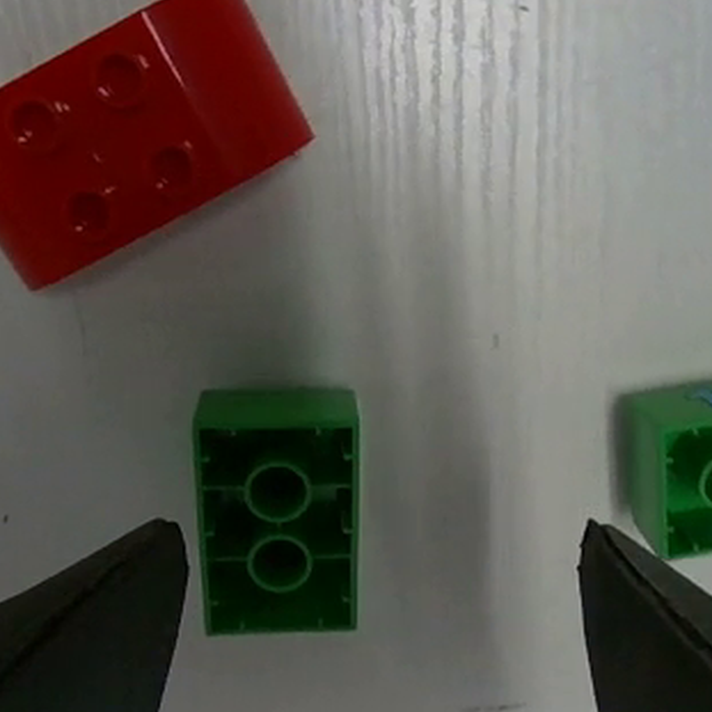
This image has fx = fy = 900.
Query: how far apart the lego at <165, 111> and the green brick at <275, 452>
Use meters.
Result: 0.065
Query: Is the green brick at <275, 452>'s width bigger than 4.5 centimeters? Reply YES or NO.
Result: NO.
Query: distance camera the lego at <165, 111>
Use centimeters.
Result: 15.1
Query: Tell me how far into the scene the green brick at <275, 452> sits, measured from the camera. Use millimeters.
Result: 176
